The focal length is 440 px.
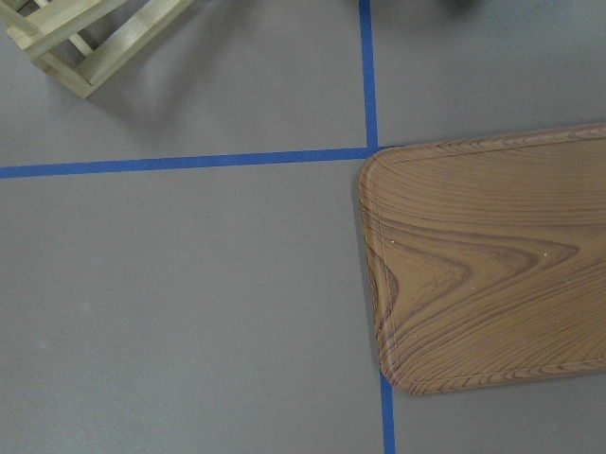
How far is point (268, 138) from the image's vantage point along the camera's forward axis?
0.394m

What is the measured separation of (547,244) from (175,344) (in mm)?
338

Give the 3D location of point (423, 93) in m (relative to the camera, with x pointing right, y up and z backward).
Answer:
(0.108, 0.123, -0.395)

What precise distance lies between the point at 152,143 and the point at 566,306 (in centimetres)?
39.1

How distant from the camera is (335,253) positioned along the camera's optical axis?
0.393 metres

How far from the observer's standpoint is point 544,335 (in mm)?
380

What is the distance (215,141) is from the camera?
0.394 meters

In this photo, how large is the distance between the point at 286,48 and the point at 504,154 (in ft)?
0.701

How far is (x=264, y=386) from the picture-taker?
1.283 feet

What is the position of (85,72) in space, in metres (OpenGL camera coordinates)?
(-0.187, 0.135, -0.377)

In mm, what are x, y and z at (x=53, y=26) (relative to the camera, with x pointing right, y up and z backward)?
(-172, 140, -301)

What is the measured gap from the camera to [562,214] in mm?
382

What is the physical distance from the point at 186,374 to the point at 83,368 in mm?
91

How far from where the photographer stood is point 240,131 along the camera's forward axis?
1.294 ft

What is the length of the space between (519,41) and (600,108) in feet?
0.312

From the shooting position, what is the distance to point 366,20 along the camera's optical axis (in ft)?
1.300

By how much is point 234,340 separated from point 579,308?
0.994 feet

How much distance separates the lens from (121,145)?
15.50 inches
